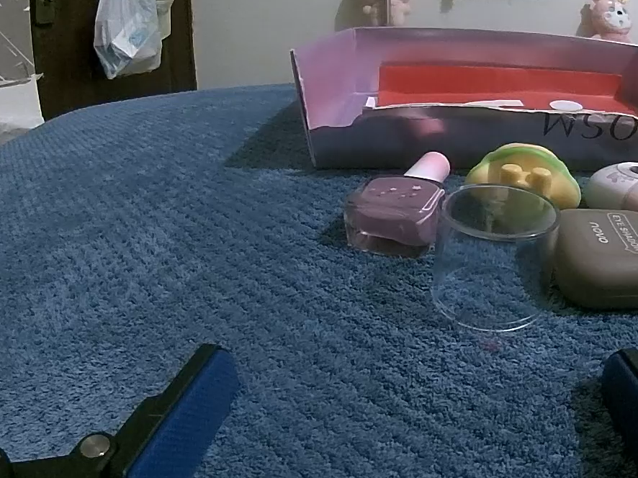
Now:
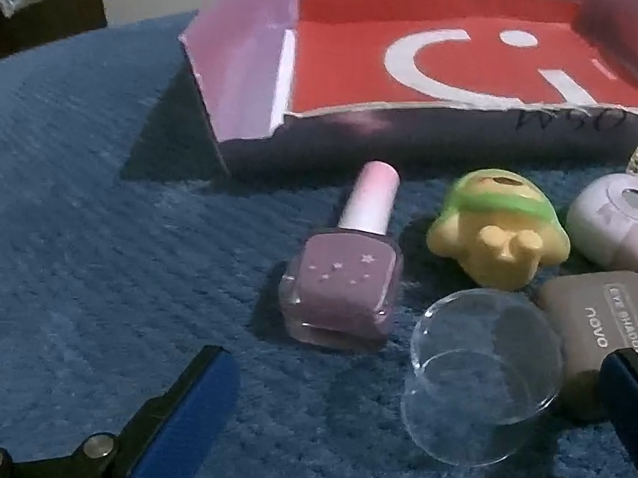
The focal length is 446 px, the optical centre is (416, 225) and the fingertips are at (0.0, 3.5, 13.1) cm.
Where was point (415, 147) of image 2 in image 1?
[465, 151]
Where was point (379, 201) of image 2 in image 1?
[432, 169]
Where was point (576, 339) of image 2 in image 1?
[579, 238]
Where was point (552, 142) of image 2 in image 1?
[580, 154]
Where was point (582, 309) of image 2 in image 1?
[587, 222]
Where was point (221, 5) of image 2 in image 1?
[316, 54]
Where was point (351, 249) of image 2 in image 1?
[404, 182]
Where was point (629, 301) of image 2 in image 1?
[630, 222]
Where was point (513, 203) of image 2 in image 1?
[530, 153]
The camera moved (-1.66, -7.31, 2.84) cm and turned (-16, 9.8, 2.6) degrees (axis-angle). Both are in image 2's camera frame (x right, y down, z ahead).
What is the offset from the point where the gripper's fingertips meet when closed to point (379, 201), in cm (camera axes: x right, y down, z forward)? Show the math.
Same point in image 1: (432, 169)
Lens distortion: small
Without the rotation = (432, 169) rotated by (16, -9.8, -2.6) degrees = (347, 34)
Shift in y = 34 - 201 = -167 px
Pixels from centre = 34 - 225 = -191 px
Depth = (focal length × move down - pixels from centre × move ahead) / shift = (446 × (-7.31) - (-191) × 2.84) / (-167) = (-3260.26 - (-542.44)) / (-167) = -2717.82 / (-167) = 16.3 cm
Right of the camera = (x - centre x) × depth / focal length = (379 - 416) × 16.3 / 446 = -1.4 cm
Down from the camera = (y - centre y) × depth / focal length = (201 - 225) × 16.3 / 446 = -0.9 cm
Offset = (right, down, depth) - fingertips = (-1.4, -0.9, 16.3) - (0.0, 3.5, 13.1) = (-1.4, -4.4, 3.2) cm
Between the fingers? no
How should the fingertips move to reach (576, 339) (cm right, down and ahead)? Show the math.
Same point in image 1: (579, 238)
Lens distortion: large, but it mostly cancels out here
Without the rotation = (579, 238) rotated by (16, -9.8, -2.6) degrees = (498, 107)
Shift in y = 107 - 339 = -232 px
Pixels from centre = 107 - 225 = -118 px
Depth = (focal length × move down - pixels from centre × move ahead) / shift = (446 × (-7.31) - (-118) × 2.84) / (-232) = (-3260.26 - (-335.12)) / (-232) = -2925.14 / (-232) = 12.6 cm
Right of the camera ≈ 4.8 cm
Down from the camera ≈ 3.5 cm
Offset = (right, down, depth) - fingertips = (4.8, 3.5, 12.6) - (0.0, 3.5, 13.1) = (4.8, 0.0, -0.5) cm
Between the fingers? maybe
